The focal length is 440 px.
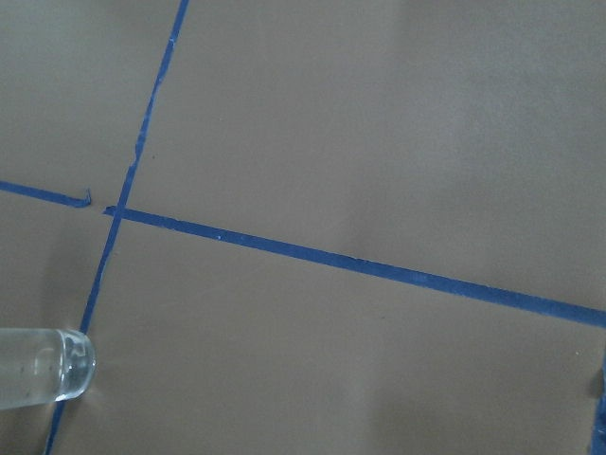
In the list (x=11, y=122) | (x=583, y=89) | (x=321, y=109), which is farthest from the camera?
(x=11, y=122)

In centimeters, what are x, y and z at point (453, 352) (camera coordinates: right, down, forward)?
(10.0, 8.5, 29.5)

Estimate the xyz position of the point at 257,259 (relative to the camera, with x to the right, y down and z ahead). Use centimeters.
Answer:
(-3.8, 2.7, 35.7)

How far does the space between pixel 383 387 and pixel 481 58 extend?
0.25 metres

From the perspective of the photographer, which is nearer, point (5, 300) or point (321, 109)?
point (321, 109)

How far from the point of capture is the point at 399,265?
318mm

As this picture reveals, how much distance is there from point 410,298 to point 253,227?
13.8 cm

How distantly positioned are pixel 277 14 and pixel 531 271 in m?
0.30

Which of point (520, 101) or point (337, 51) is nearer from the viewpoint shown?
point (520, 101)

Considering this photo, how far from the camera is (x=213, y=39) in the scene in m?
0.42

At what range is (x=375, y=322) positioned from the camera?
315 millimetres

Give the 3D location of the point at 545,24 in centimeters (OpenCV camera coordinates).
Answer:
(17.6, -14.7, 31.7)

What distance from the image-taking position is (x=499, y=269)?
295 mm

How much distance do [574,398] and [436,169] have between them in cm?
17.1

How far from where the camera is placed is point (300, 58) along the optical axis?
38.1 centimetres

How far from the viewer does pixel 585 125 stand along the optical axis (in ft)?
0.97

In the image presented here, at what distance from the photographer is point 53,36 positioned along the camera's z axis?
49.8 cm

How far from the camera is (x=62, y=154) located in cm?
45.5

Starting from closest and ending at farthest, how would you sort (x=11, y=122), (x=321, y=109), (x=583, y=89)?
(x=583, y=89), (x=321, y=109), (x=11, y=122)

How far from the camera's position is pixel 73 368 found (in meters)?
0.37

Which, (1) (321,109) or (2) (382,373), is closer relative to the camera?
(2) (382,373)

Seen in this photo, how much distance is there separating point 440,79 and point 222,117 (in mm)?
190
